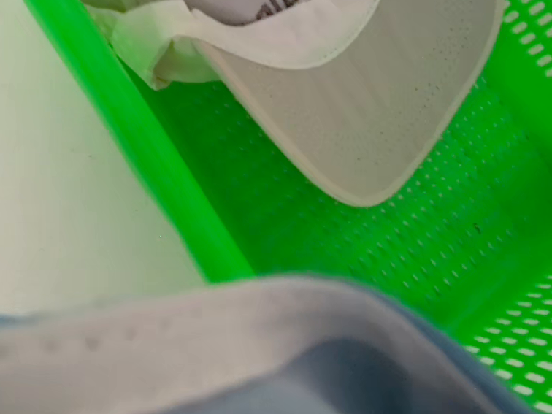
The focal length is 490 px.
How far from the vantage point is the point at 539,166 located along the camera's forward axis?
0.34m

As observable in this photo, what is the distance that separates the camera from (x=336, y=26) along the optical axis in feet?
0.88

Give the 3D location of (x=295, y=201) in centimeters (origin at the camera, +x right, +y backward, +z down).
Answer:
(0.8, -28.5, -0.3)

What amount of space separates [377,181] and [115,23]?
153 millimetres

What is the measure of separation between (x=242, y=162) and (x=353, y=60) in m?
0.07

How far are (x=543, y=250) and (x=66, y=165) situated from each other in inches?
10.46

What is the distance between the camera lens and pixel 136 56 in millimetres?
211

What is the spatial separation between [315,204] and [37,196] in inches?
6.00

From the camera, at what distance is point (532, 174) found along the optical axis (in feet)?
1.10

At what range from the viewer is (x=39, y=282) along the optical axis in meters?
0.24

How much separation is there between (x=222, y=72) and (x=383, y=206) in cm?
12.9

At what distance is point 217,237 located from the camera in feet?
0.57

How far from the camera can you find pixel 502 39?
331 millimetres

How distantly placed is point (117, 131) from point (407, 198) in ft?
0.61

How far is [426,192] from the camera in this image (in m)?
0.31

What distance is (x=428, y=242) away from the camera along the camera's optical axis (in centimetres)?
30.6

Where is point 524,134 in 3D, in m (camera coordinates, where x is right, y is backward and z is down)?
(0.136, -0.337, -0.040)

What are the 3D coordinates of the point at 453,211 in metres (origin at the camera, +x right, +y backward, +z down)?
(0.093, -0.314, 0.002)
